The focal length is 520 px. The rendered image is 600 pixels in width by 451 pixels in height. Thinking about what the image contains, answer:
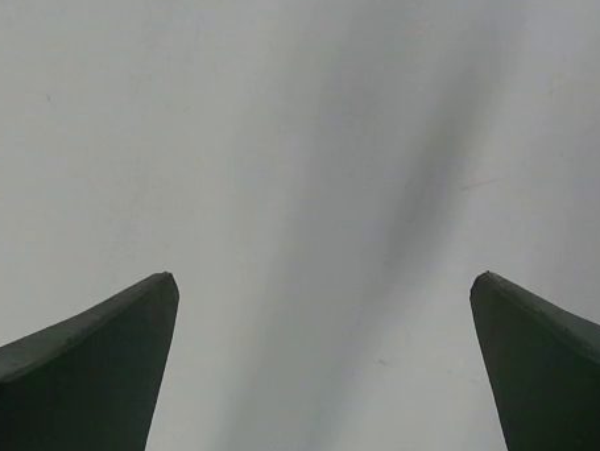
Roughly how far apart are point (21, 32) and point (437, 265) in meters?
0.38

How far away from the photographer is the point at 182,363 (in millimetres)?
401

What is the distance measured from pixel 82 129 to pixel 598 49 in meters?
0.38

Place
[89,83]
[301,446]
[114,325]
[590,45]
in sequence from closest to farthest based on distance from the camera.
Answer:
[114,325] < [590,45] < [301,446] < [89,83]

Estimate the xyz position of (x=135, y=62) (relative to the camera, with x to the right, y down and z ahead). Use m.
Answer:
(-0.129, -0.128, 0.409)

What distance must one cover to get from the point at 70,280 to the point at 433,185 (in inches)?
11.62

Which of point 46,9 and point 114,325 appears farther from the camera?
point 46,9

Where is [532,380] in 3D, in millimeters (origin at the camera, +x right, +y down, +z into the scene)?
(49, 33, 106)

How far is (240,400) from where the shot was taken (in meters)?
0.39

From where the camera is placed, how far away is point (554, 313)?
107mm

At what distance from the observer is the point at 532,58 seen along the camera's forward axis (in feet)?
1.11

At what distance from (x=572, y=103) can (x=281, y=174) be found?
0.673ft

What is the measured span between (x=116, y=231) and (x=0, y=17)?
209 millimetres

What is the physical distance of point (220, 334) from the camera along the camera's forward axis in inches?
15.48

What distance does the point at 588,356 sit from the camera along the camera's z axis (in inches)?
3.28

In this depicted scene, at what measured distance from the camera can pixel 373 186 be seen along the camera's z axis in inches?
14.33

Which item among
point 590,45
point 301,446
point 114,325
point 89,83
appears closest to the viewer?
point 114,325

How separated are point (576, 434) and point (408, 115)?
0.29 metres

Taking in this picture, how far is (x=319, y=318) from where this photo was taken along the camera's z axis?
1.228 feet

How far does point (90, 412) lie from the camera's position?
0.10m

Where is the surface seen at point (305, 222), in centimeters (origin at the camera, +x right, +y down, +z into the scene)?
(0.4, -0.2, 37.6)

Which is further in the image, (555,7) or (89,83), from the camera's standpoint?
(89,83)

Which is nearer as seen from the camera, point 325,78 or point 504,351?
point 504,351
